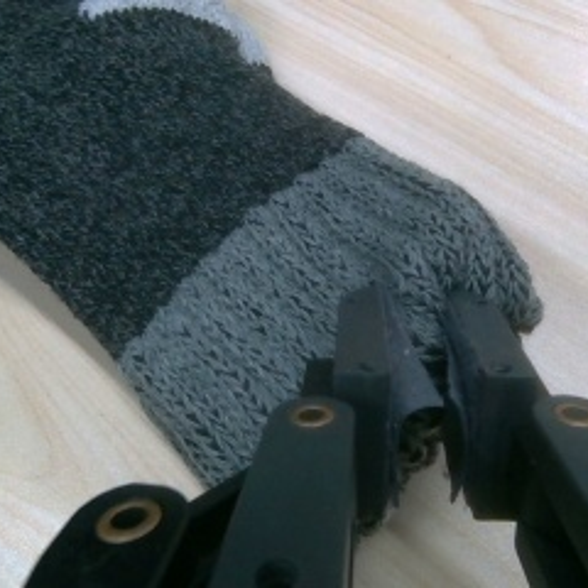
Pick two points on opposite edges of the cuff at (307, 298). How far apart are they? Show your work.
Real size ≈ 7.9 cm
Edge pixels: (135, 383), (485, 212)
Size in the image = √((485 − 135)² + (383 − 212)²) = 390 px
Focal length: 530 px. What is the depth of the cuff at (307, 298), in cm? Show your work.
Distance from the camera = focal length × real size / size in the image = 530 × 7.9 / 390 = 10.7 cm
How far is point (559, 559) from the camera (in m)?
0.06
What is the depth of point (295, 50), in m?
0.19
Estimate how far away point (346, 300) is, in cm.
9.9
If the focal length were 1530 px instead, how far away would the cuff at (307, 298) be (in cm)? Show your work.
Distance from the camera = focal length × real size / size in the image = 1530 × 7.9 / 390 = 31.0 cm
